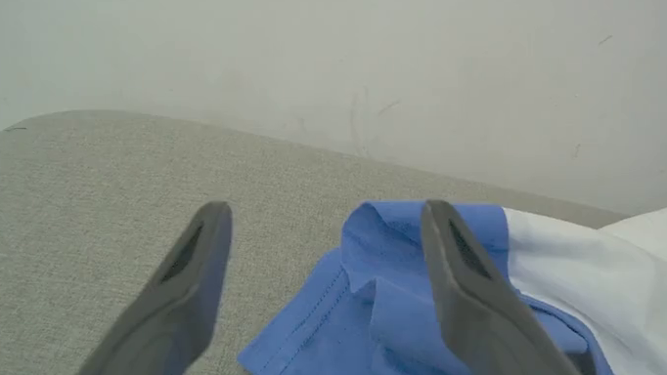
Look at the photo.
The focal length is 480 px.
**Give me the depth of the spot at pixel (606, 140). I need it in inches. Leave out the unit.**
21.6

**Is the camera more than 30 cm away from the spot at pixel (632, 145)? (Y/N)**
Y

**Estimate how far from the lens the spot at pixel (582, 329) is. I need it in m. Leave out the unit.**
0.241

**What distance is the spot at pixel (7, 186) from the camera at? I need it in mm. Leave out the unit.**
321

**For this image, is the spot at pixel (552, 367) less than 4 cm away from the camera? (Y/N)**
N

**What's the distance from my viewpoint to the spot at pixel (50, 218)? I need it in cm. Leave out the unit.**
29.4

